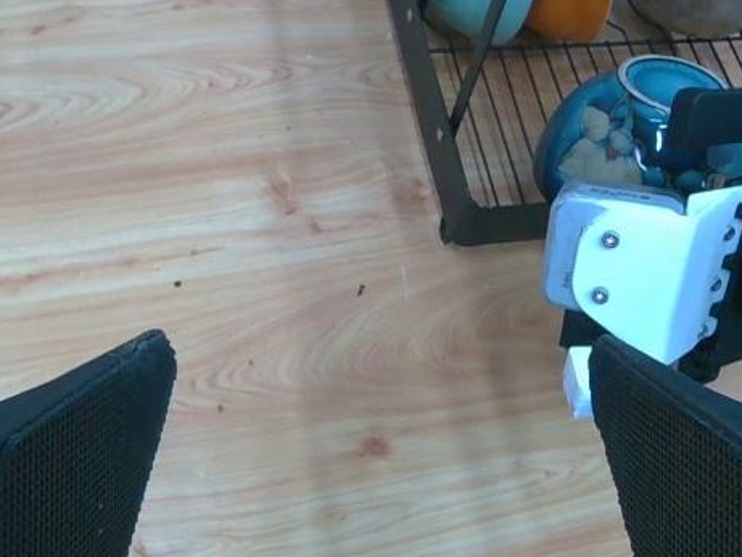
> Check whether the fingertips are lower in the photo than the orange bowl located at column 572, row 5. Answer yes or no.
Yes.
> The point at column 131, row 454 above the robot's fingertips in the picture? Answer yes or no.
No.
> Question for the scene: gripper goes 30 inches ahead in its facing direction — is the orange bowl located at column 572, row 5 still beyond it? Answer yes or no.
No.
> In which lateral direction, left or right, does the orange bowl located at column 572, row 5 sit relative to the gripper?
The orange bowl located at column 572, row 5? right.
